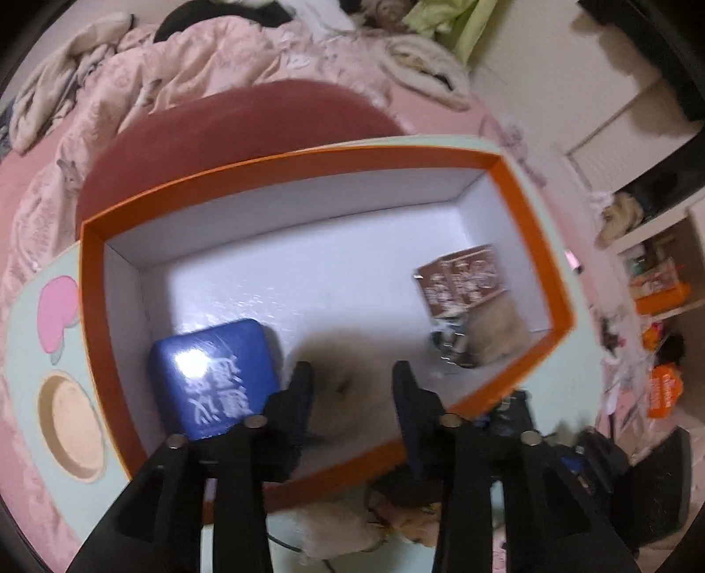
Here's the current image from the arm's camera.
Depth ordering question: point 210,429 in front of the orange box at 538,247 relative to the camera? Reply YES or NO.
YES

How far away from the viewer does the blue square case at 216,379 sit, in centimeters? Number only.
11.0

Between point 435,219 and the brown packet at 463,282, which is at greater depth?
point 435,219

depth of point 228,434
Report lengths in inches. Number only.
2.6

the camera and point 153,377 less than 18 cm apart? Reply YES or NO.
YES

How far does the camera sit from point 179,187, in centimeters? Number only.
8.7

